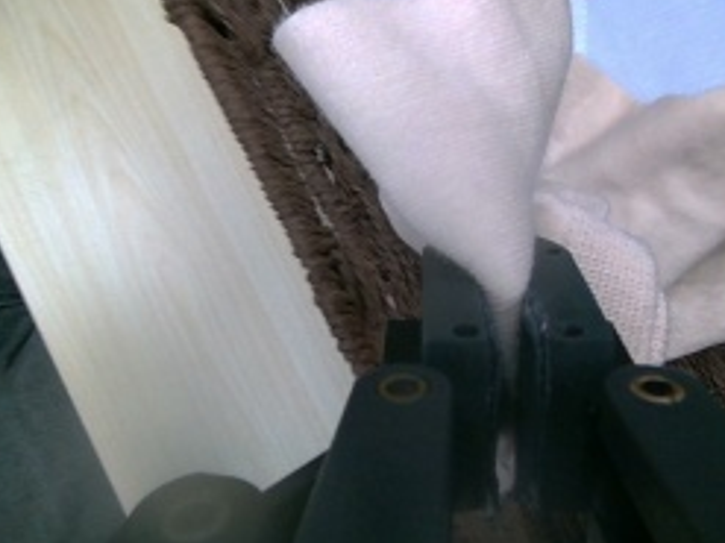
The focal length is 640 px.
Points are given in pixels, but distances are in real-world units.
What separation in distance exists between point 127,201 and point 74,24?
95 mm

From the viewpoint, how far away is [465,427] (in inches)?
3.19

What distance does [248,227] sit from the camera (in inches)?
12.19

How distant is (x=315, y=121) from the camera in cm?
24.5

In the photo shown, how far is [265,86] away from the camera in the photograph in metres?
0.23

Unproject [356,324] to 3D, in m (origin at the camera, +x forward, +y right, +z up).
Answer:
(0.186, -0.001, -0.015)

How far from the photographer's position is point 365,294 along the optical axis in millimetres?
204

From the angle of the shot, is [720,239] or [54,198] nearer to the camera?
[720,239]

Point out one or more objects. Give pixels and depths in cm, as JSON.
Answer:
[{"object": "pink sock", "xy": [459, 115], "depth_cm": 9.0}, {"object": "white sock", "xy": [705, 33], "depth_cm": 22.7}]

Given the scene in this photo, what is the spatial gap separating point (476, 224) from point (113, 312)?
272 mm

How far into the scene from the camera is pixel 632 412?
6.6 centimetres

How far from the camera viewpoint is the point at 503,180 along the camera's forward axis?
94 mm

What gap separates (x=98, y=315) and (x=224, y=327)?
6.6 centimetres

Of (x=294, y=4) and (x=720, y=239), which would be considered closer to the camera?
(x=720, y=239)

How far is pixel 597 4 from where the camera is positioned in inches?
9.93

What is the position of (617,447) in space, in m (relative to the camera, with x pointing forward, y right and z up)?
(0.066, 0.027, -0.019)

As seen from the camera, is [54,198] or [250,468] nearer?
[250,468]

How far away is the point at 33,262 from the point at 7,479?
0.506 feet
